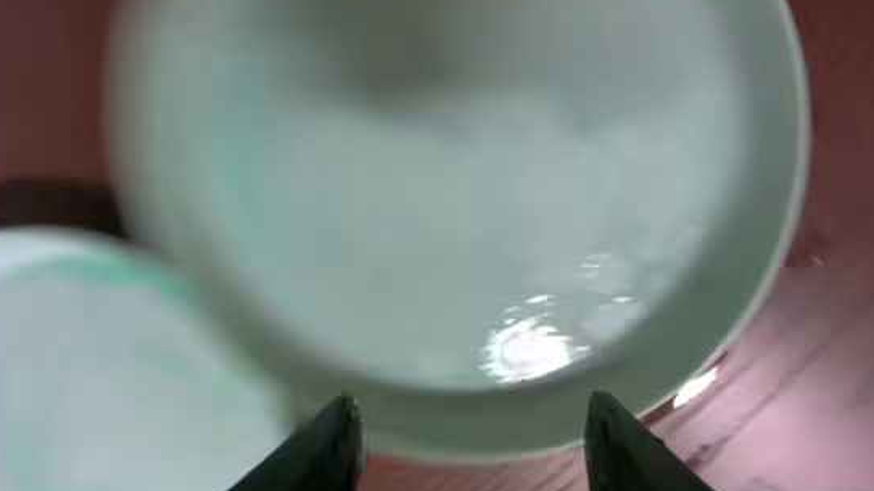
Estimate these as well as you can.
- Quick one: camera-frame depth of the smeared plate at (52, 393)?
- 20.6 centimetres
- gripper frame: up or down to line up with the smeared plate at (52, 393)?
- down
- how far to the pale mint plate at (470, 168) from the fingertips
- 9.1 centimetres
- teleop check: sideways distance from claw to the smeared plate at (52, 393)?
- 16.5 centimetres left
